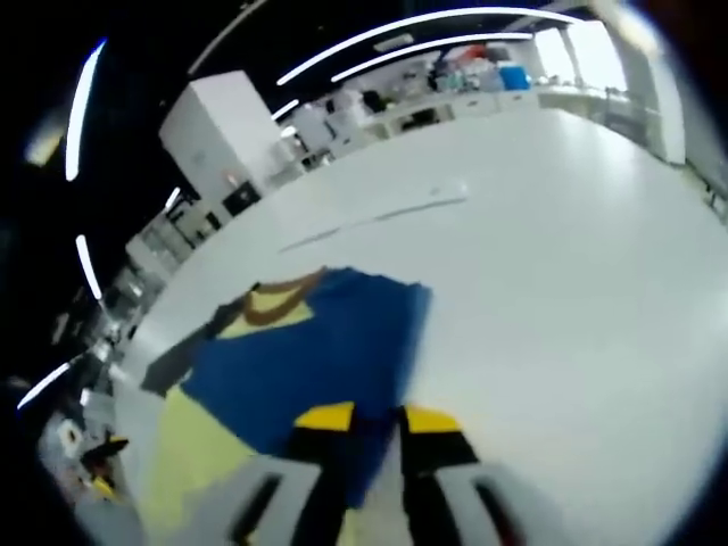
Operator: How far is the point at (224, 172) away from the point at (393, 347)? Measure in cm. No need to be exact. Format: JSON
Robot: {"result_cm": 292}
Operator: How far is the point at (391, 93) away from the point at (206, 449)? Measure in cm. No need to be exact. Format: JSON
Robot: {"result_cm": 619}
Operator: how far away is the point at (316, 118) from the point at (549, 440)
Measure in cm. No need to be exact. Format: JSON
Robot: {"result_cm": 249}
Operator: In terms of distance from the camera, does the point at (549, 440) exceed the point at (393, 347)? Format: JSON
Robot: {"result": false}
